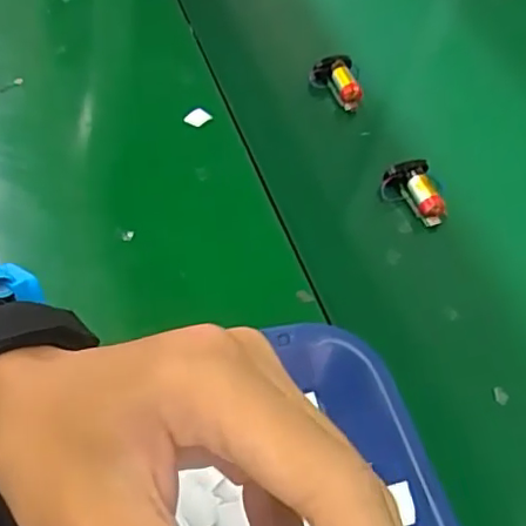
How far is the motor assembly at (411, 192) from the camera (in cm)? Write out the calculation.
Endpoints: (399, 162), (429, 229)
Real size ≈ 5.3 cm
Apparent size = √((429 − 399)² + (229 − 162)²) = 73 px
Focal length ≈ 660 px
Distance from the camera = focal length × real size / apparent size = 660 × 5.3 / 73 = 47.9 cm
